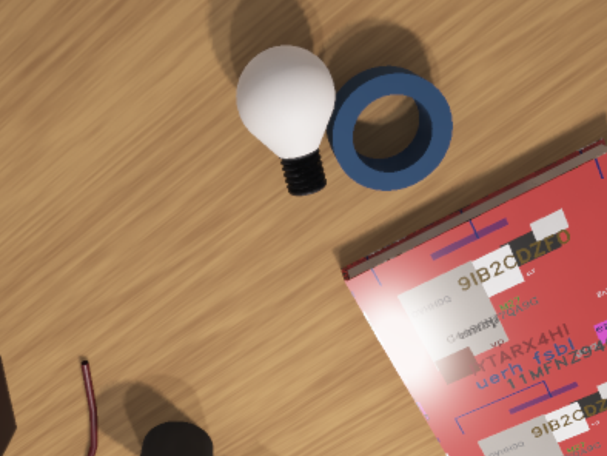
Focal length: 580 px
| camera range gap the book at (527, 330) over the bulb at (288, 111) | 8.0 cm |
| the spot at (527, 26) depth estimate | 24.5 cm |
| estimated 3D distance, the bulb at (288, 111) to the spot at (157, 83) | 6.5 cm |
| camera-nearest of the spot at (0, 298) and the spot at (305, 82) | the spot at (305, 82) |
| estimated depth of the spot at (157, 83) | 23.8 cm |
